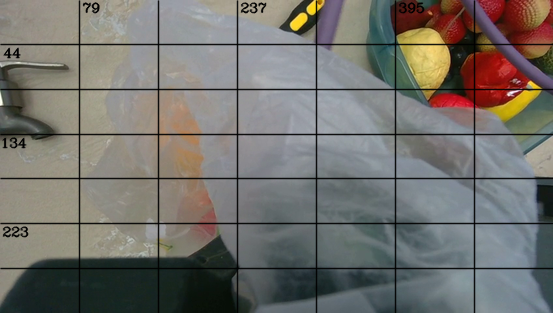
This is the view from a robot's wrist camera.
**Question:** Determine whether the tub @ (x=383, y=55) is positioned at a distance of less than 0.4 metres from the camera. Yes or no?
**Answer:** yes

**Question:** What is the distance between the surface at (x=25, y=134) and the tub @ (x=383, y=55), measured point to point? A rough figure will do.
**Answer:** 0.38 metres

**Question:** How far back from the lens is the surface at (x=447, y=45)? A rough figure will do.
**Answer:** 0.33 metres

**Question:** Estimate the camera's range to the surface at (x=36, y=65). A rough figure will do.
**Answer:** 0.28 metres

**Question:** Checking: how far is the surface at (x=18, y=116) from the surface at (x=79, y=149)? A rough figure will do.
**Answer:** 0.06 metres

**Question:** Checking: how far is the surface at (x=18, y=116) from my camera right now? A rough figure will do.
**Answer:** 0.27 metres

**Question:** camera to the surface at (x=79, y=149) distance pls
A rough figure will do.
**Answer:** 0.29 metres

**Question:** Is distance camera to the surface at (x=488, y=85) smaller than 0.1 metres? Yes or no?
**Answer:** no

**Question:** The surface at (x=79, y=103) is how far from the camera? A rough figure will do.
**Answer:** 0.30 metres

